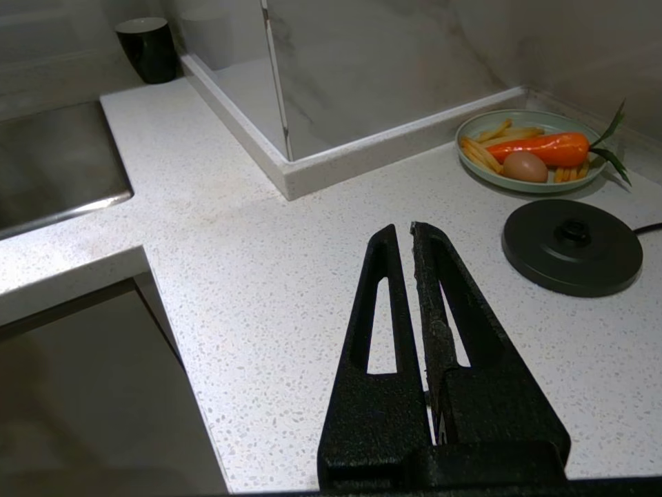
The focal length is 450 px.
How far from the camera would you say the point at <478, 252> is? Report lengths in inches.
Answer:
approx. 18.3 inches
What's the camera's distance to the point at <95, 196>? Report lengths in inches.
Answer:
approx. 24.1 inches
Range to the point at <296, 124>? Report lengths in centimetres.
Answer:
approx. 52.5 centimetres
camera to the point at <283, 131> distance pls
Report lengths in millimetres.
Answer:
approx. 525 millimetres
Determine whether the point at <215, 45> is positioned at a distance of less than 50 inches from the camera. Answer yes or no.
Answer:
yes
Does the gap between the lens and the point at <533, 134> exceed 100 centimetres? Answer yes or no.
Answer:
no
